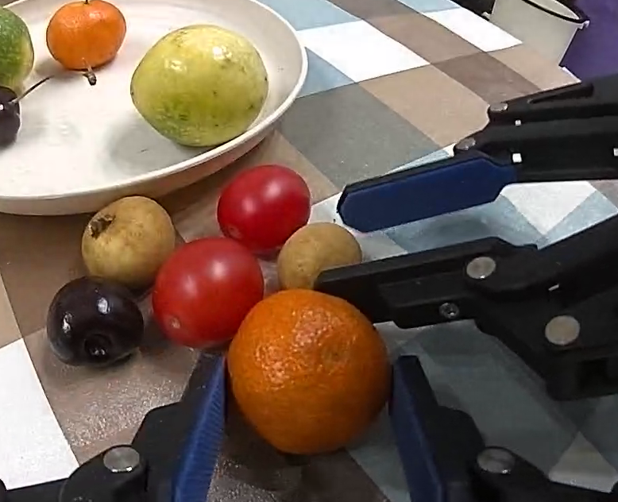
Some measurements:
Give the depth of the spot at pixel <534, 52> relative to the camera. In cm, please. Roughly 35.4 cm
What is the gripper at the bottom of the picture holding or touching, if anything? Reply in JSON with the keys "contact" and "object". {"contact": true, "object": "orange citrus fruit"}
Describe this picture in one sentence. Two black robot grippers with blue pads are working among small fruits and tomatoes on a checked tablecloth, next to a pale plate with more fruit on it.
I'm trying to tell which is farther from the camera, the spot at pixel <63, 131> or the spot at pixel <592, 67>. The spot at pixel <592, 67>
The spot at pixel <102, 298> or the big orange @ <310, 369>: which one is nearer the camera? The big orange @ <310, 369>
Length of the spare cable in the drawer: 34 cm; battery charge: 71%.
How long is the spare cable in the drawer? The spare cable in the drawer is 34 cm long.
